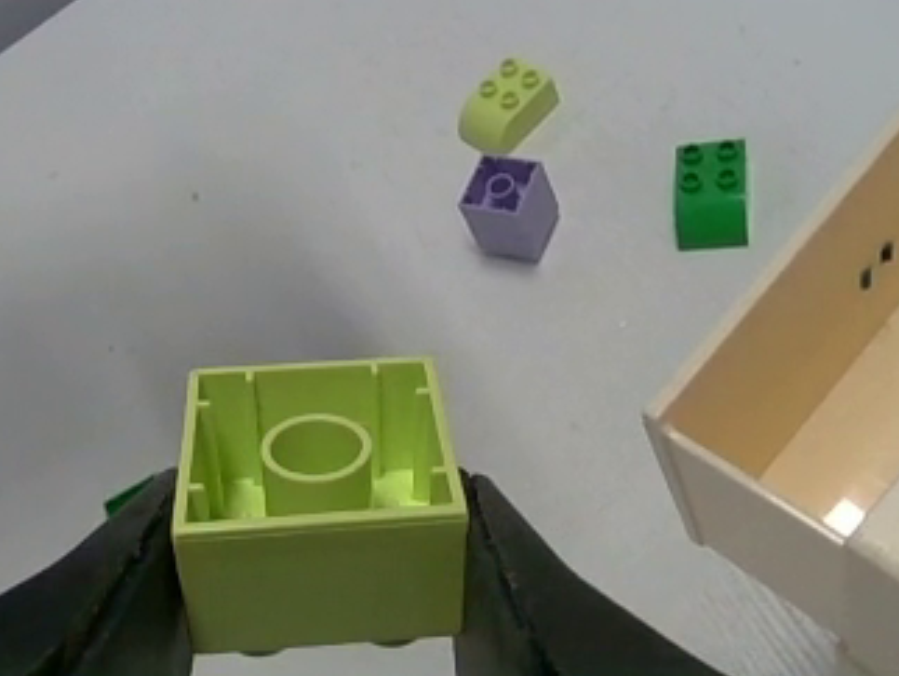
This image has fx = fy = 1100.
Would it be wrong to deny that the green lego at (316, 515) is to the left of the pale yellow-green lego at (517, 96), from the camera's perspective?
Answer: yes
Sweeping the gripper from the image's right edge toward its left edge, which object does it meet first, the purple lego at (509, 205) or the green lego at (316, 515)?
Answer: the purple lego
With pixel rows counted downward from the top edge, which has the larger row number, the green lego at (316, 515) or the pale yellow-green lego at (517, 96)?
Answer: the green lego
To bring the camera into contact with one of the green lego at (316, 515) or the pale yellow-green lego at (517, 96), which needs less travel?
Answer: the green lego
